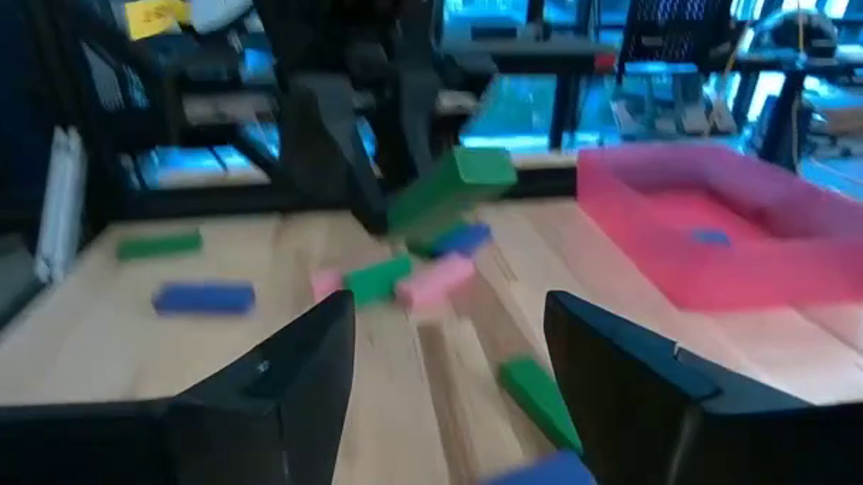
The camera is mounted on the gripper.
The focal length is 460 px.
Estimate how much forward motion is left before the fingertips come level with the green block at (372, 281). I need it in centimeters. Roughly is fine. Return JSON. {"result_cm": 25}
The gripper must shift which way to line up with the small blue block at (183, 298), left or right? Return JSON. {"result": "left"}
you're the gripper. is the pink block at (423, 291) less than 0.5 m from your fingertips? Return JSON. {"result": true}
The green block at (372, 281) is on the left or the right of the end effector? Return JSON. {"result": "left"}
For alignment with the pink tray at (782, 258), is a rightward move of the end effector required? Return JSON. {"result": true}
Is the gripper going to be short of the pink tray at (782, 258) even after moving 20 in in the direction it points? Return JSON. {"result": false}
